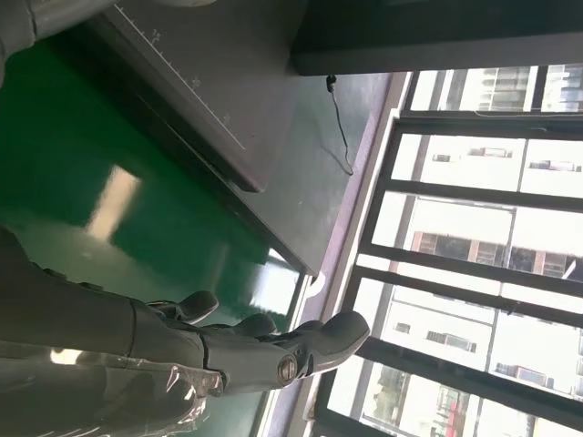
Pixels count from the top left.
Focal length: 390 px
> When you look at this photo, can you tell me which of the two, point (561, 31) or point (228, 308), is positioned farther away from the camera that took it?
point (228, 308)
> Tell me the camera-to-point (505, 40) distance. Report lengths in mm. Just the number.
389
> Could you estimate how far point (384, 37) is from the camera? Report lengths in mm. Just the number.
418
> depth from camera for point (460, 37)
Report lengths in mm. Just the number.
400
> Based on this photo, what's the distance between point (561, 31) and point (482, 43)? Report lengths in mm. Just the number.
62
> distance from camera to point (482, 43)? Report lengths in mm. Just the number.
396
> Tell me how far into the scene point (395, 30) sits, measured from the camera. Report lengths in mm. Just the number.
418
